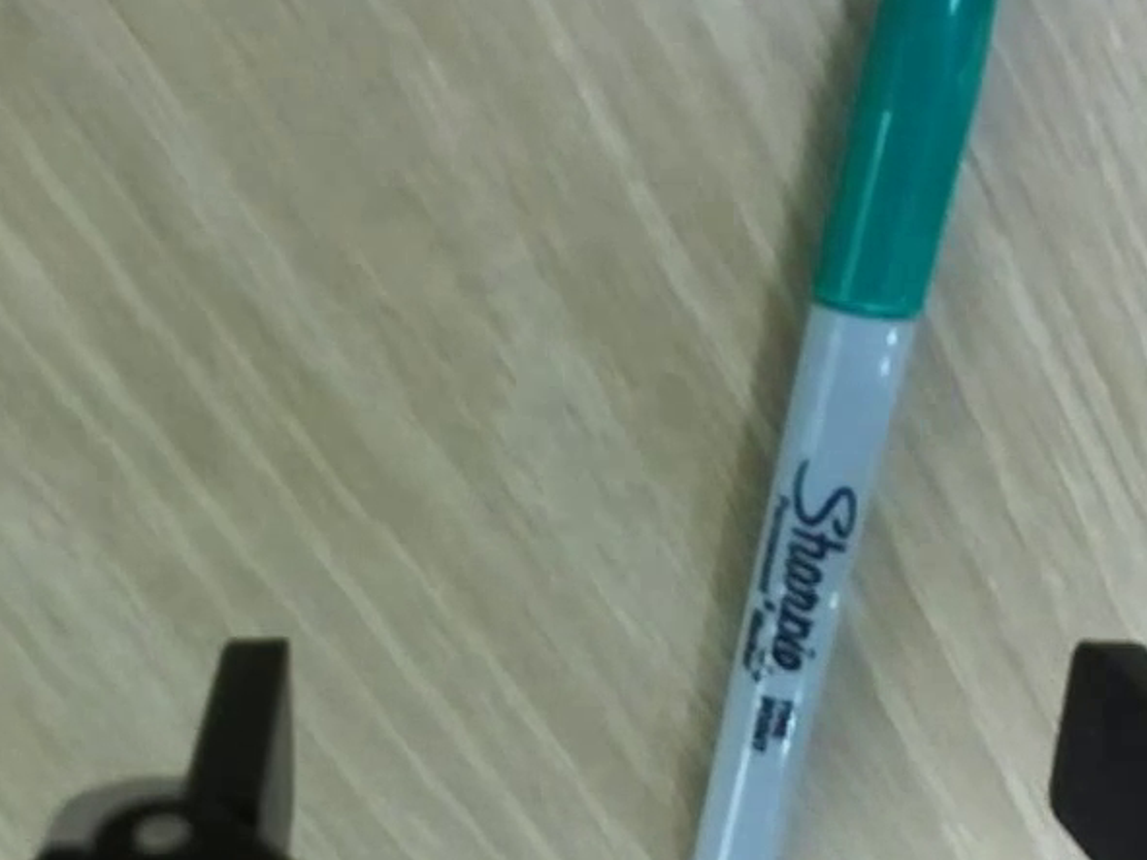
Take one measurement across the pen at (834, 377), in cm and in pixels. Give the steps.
Real span ≈ 1.2 cm
Edge pixels: (795, 368), (897, 392)
Span in the image = √((897 − 795)² + (392 − 368)²) = 105 px
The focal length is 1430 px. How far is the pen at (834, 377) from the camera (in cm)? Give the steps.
Distance from the camera = focal length × real span / span in the image = 1430 × 1.2 / 105 = 16.3 cm
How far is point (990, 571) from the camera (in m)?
0.18
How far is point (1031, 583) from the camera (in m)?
0.18
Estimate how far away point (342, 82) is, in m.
0.16
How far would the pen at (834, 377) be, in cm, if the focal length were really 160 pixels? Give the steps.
Distance from the camera = focal length × real span / span in the image = 160 × 1.2 / 105 = 1.8 cm
